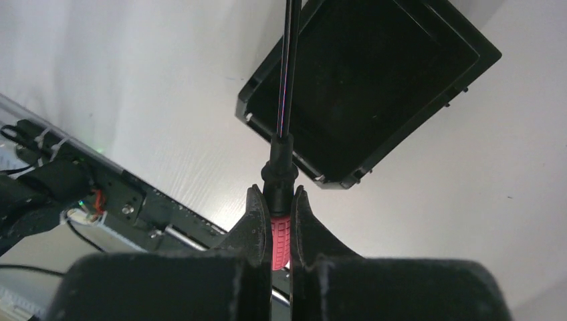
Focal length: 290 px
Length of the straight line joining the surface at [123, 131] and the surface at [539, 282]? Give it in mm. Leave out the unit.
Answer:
532
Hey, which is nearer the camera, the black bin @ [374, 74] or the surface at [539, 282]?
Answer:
black bin @ [374, 74]
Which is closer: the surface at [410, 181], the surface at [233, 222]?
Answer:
surface at [410, 181]
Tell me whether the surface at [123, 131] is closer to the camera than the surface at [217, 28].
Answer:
No
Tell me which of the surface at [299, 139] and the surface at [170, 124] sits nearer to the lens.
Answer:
surface at [299, 139]
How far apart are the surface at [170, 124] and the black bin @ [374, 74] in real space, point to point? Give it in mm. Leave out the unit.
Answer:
236
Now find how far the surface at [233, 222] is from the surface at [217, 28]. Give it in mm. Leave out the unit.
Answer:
239
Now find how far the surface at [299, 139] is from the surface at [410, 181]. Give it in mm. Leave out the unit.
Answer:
132
